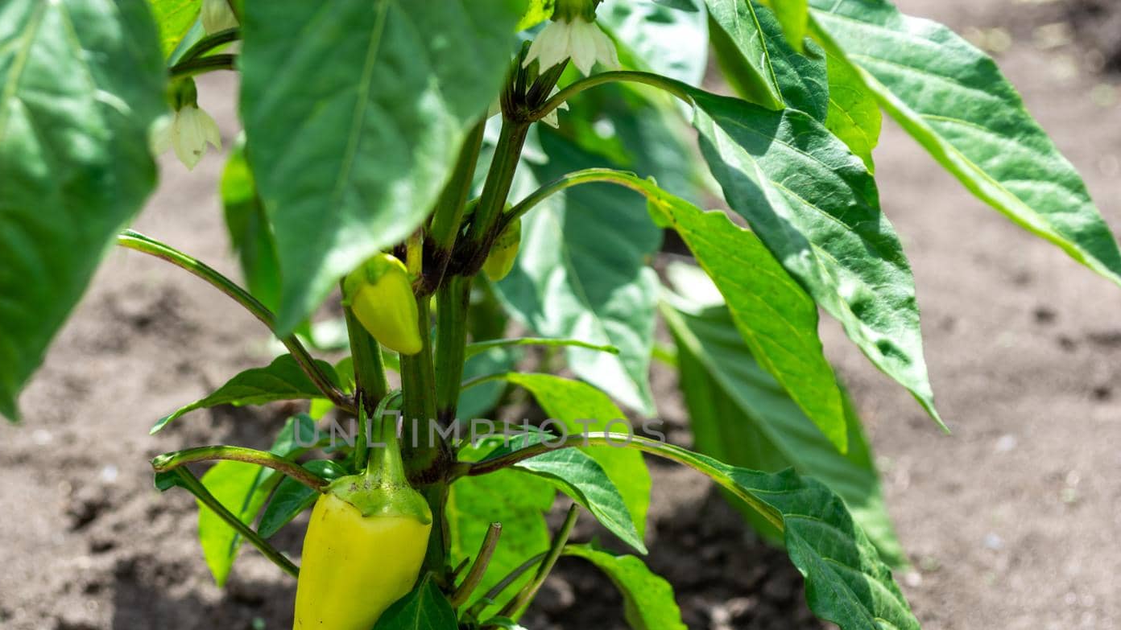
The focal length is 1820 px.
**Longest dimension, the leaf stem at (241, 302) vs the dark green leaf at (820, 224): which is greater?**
The dark green leaf.

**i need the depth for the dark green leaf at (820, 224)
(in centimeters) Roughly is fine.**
Approx. 50 centimeters.

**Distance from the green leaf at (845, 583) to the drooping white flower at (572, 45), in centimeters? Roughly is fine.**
Approx. 18 centimeters.

